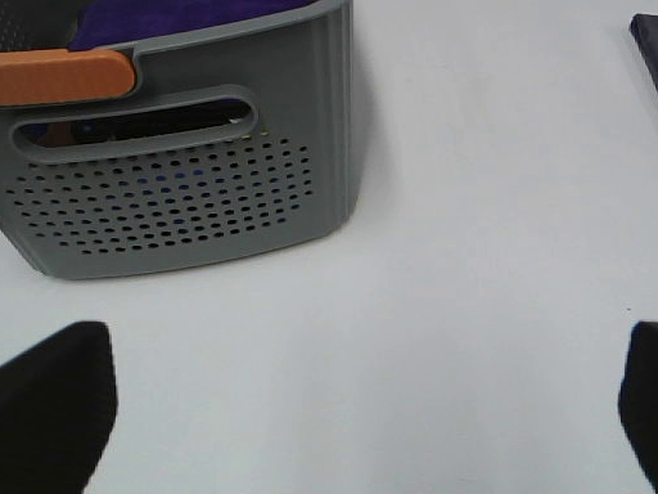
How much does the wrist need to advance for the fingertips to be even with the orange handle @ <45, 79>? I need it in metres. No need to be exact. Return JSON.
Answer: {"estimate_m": 0.18}
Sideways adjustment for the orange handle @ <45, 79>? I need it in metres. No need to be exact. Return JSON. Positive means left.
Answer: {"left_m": 0.14}
